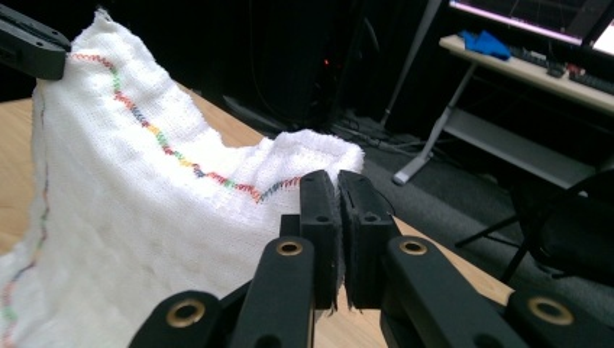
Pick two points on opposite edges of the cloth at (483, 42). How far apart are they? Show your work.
True span ≈ 19.1 cm
Edge pixels: (461, 36), (507, 49)
Span in pixels = sqrt((507 - 461)^2 + (49 - 36)^2) = 48 px
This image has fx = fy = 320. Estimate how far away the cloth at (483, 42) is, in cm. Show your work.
Depth = focal length * true span / span in pixels = 320 * 19.1 / 48 = 127.3 cm
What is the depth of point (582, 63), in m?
1.435
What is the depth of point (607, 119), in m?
1.562
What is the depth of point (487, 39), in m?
1.318
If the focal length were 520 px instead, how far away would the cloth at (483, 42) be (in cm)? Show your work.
Depth = focal length * true span / span in pixels = 520 * 19.1 / 48 = 206.9 cm
